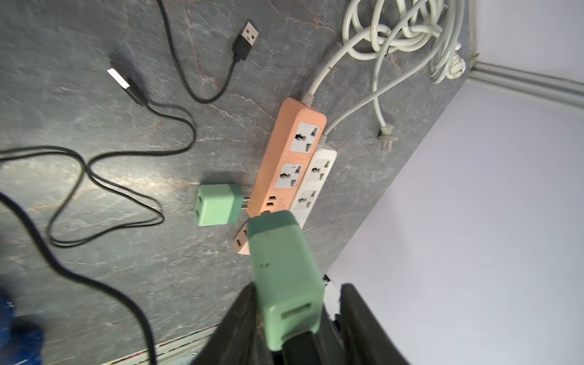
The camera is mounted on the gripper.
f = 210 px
Jaw opening for the mint charger adapter?
1: 0.012m
2: 0.050m
3: 0.025m
4: 0.006m
3
What's the as-the-crow-flies distance from the white power strip at (317, 177) to the orange power strip at (294, 157)?
1: 0.219m
2: 0.097m
3: 0.146m
4: 0.065m
4
